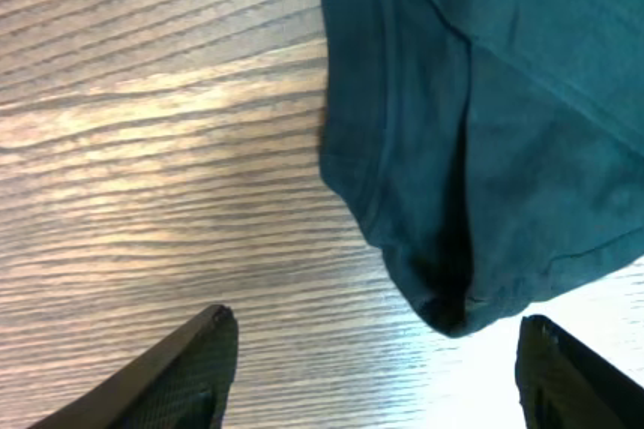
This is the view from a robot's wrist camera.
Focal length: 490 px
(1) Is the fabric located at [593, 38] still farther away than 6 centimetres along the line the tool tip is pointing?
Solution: Yes.
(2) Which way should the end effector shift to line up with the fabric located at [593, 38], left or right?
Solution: Right.
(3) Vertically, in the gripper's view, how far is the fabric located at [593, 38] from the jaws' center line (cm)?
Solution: 4.0 centimetres up.
